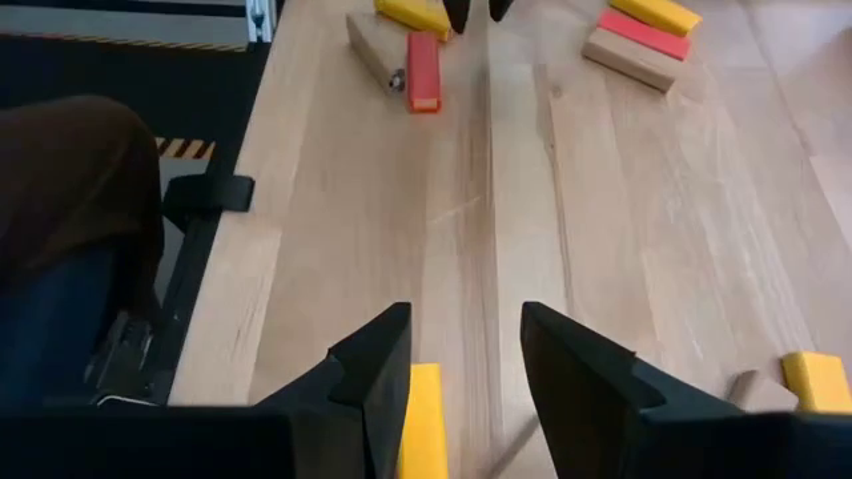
Query: Which way should you move, and how far in each direction, so you point directly at the yellow block seen at column 425, row 426? Report lengths in mm. Roughly is fine. Just the number. Count right and down as positive.
Result: [-13, 108]
Query: Give me the range from the camera to the yellow block seen at column 425, row 426. Report lengths in mm. Roughly is fine. Just the number.
Result: 216
